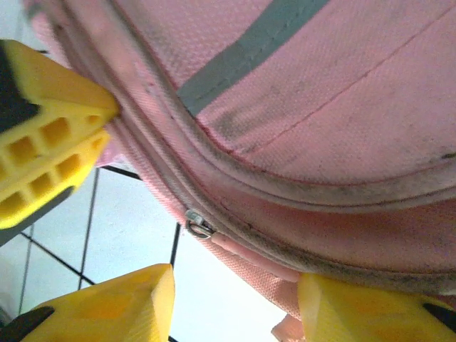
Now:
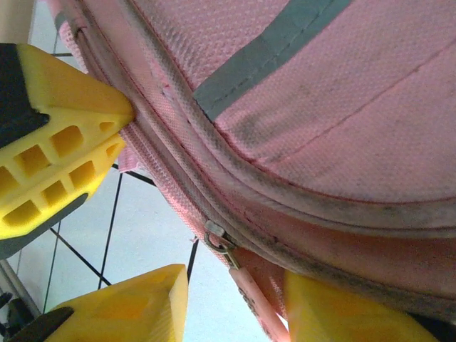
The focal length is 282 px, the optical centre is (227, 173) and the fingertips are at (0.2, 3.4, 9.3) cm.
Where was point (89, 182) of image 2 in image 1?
[75, 174]
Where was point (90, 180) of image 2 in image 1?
[76, 173]
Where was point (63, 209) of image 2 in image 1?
[50, 202]
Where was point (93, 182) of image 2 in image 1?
[79, 175]
